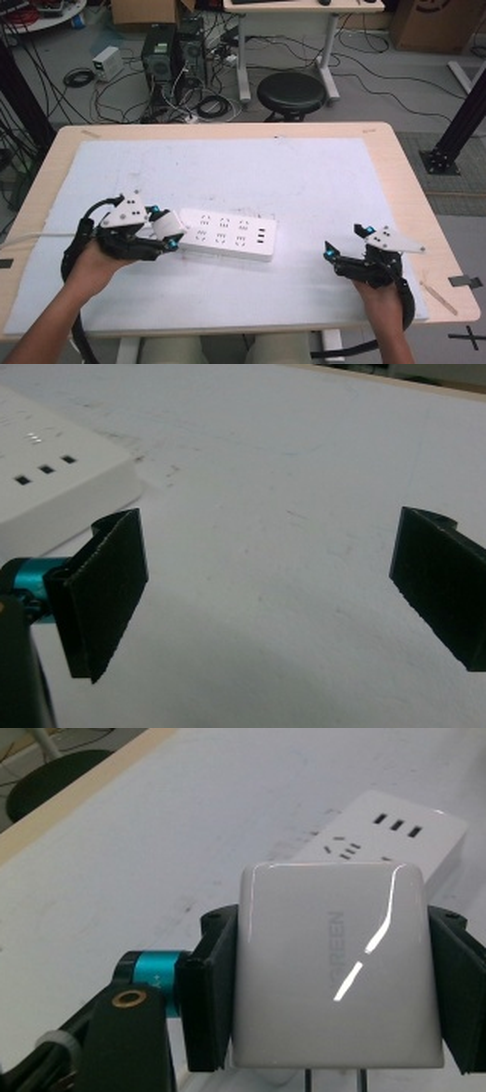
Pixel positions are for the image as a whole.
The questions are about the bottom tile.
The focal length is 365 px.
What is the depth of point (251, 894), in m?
0.082
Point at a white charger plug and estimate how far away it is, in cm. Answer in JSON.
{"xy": [334, 968], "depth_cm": 7.5}
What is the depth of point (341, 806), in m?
0.331
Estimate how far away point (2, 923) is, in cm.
29.5
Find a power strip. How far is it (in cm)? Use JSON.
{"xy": [389, 832], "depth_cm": 25.7}
